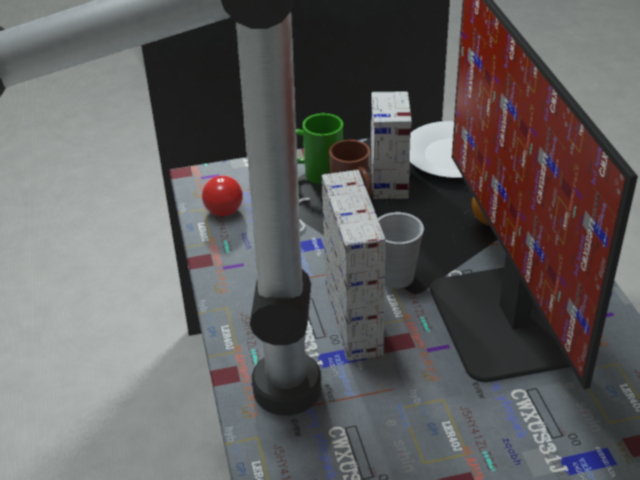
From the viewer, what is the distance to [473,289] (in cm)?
146.1

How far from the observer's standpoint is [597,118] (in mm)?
3227

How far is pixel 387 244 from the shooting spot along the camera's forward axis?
141.8cm

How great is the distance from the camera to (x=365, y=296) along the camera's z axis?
1291mm

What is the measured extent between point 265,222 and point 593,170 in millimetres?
372

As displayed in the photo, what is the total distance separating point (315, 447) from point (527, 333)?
0.366m

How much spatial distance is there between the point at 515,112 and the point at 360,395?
439 mm

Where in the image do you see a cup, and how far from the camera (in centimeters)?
[400, 252], 142.4 centimeters

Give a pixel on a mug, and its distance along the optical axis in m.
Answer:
(319, 144), 1.648 m

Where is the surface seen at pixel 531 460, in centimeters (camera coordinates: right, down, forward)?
(27.3, 28.5, 122.0)

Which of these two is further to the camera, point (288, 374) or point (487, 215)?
point (487, 215)

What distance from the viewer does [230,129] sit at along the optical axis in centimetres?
211.1

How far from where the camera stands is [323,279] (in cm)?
150.3

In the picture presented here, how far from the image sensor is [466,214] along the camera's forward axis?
162.2 centimetres

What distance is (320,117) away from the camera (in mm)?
1691

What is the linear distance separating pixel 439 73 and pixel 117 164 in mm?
1335

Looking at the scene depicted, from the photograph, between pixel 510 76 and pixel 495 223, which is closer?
pixel 510 76

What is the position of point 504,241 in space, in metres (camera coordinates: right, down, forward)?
(0.261, 0.002, 1.336)
